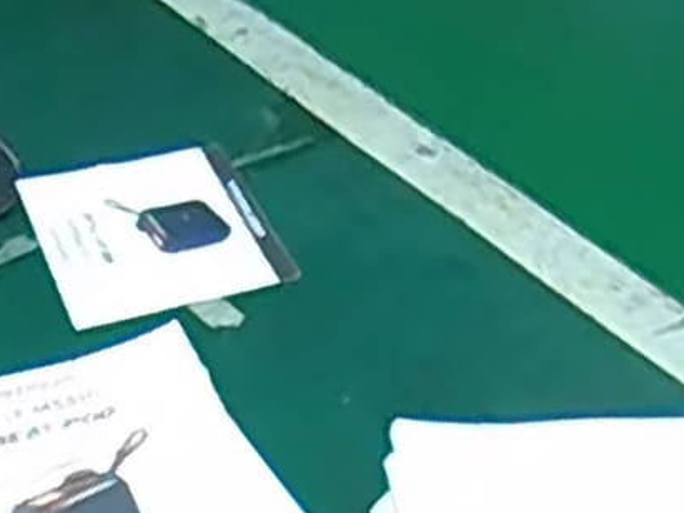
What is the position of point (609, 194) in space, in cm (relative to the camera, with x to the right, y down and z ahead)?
(22.9, -5.4, 115.0)

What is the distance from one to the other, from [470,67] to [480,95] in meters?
0.03

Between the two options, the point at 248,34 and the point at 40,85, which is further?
the point at 248,34

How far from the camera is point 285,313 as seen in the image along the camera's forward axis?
54.4cm

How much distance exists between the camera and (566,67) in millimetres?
1147

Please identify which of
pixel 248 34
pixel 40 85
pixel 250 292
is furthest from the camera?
pixel 248 34

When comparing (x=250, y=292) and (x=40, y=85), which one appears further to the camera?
(x=40, y=85)

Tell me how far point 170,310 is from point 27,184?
99 millimetres

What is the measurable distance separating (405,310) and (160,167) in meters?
0.15

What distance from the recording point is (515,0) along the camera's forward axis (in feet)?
3.77

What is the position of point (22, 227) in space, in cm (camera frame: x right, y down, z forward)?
(-14.1, -1.3, 56.9)

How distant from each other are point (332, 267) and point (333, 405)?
0.247 ft

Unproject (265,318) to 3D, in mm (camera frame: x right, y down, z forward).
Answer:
(-32, 26, 542)

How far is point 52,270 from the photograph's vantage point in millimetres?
558

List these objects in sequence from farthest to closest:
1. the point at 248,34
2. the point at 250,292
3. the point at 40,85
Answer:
1. the point at 248,34
2. the point at 40,85
3. the point at 250,292

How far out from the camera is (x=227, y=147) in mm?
624

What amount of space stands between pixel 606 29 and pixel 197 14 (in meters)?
0.51

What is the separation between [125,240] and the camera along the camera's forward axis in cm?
56.8

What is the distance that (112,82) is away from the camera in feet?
2.11

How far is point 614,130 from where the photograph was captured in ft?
3.72

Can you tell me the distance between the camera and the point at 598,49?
1.13 m

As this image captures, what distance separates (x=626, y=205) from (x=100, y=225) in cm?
66.7

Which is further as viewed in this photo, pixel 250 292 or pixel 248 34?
pixel 248 34
